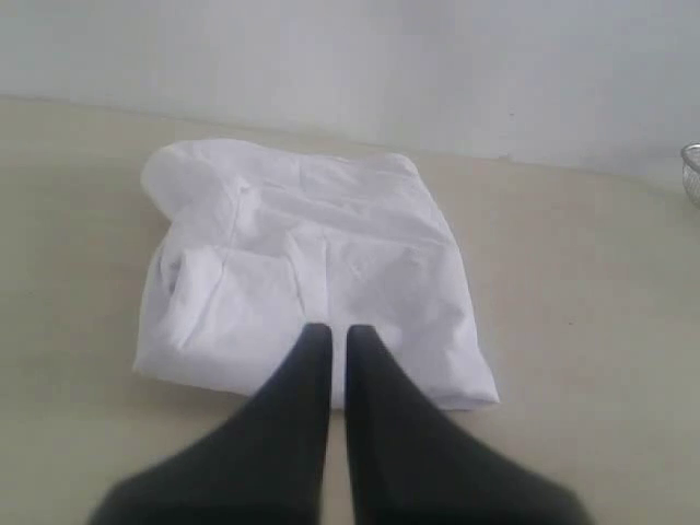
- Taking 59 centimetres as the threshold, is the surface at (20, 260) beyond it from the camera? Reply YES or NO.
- NO
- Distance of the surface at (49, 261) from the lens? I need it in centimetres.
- 38.6 centimetres from the camera.
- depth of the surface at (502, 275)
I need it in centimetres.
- Somewhere near 49.1 centimetres.
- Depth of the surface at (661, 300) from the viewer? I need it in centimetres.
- That's 50.8 centimetres.
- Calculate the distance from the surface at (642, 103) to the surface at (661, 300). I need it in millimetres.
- approx 311 millimetres
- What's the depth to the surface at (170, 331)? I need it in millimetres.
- 282 millimetres, roughly.
